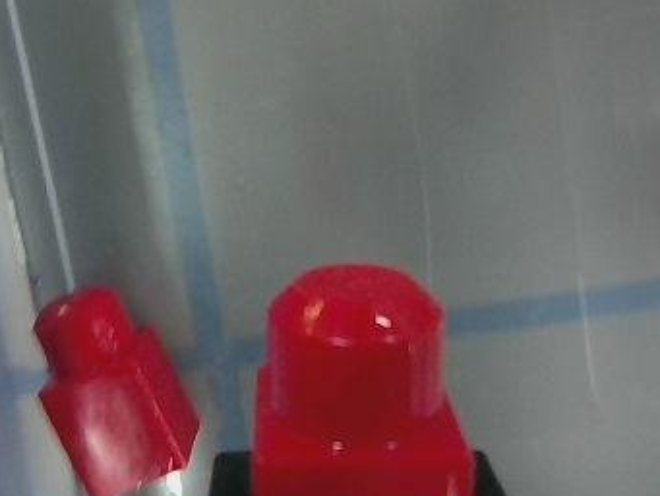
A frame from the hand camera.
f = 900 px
**Question:** Let me know the depth of the spot at column 463, row 155.
**Answer:** 278 mm from the camera.

**Question:** What distance separates the spot at column 231, row 235 from the camera?
**Answer:** I'd say 280 mm.

**Question:** what's the real distance the spot at column 231, row 235 to the spot at column 463, row 155
**Answer:** Around 76 mm.

**Question:** How far is the spot at column 80, row 124 from where the picture was taken?
**Answer:** Depth: 270 mm.

**Question:** Find the depth of the spot at column 84, row 109.
**Answer:** The spot at column 84, row 109 sits about 269 mm away.

